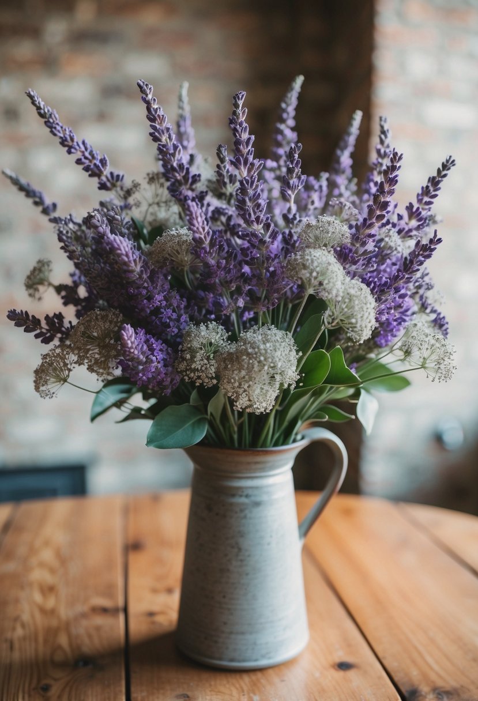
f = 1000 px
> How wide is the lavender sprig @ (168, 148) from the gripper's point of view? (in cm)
Width-wise, the lavender sprig @ (168, 148) comes in at 2 cm.
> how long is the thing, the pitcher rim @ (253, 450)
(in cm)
The actual length of the pitcher rim @ (253, 450) is close to 13 cm.
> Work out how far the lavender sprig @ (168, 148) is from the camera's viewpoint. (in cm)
The camera sees the lavender sprig @ (168, 148) at a depth of 95 cm.
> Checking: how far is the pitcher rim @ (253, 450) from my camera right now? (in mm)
The camera is separated from the pitcher rim @ (253, 450) by 993 mm.
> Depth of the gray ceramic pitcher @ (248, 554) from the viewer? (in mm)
The gray ceramic pitcher @ (248, 554) appears at a camera distance of 1029 mm.
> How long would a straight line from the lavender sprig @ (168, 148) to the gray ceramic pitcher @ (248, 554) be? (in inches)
Taking depth into account, the lavender sprig @ (168, 148) and the gray ceramic pitcher @ (248, 554) are 16 in apart.
